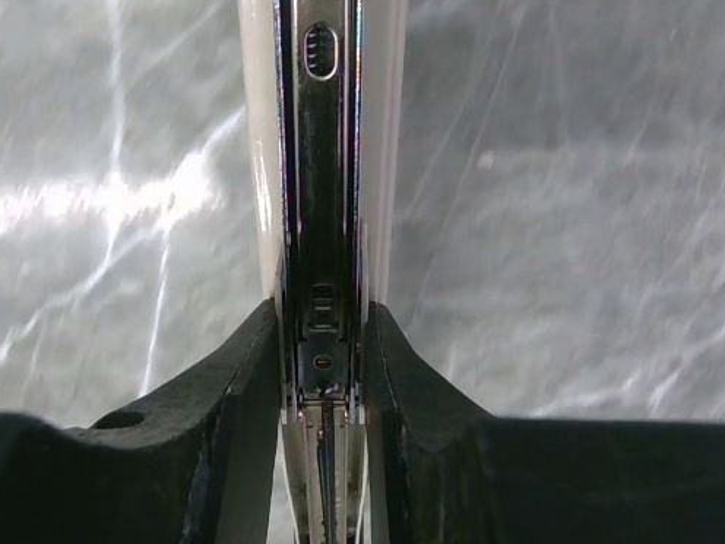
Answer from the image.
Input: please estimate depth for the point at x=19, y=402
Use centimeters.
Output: 24.7
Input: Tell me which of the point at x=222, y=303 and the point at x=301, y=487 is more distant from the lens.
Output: point at x=222, y=303
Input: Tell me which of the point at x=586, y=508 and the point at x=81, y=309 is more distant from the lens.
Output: point at x=81, y=309
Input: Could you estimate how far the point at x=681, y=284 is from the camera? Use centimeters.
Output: 23.4
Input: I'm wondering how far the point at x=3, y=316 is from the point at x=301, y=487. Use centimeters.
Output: 14.3
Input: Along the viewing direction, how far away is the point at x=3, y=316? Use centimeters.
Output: 22.4
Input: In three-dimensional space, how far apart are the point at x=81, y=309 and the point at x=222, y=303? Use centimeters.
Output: 5.6
